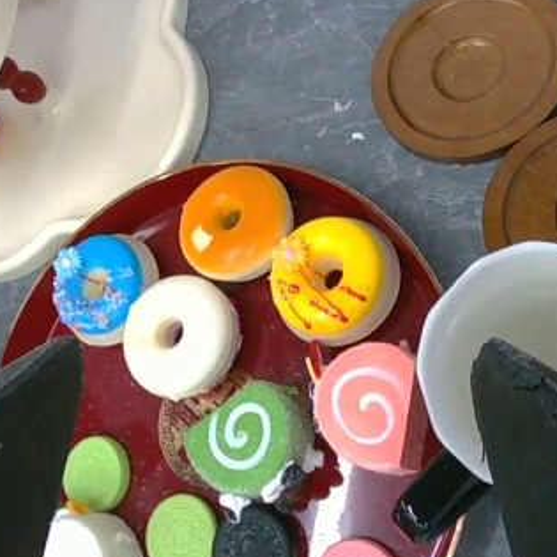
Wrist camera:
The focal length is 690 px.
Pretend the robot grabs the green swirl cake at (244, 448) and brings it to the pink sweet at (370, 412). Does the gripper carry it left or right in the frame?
right

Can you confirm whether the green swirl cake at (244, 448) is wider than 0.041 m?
Yep

